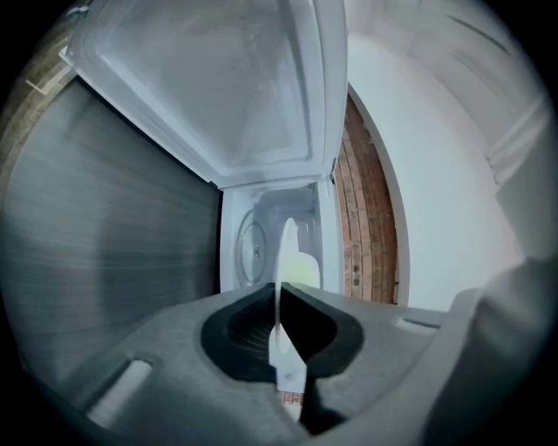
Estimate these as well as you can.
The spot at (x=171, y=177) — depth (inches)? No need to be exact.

Maybe 7 in.

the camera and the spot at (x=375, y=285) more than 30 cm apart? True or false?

True

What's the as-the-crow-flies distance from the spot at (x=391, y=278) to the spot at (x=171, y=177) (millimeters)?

About 950 mm, straight-line.

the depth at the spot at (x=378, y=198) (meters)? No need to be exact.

The spot at (x=378, y=198) sits about 0.64 m away.

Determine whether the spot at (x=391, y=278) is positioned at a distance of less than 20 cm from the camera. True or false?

False

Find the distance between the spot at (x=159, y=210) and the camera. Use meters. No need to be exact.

I'd estimate 0.15 m.

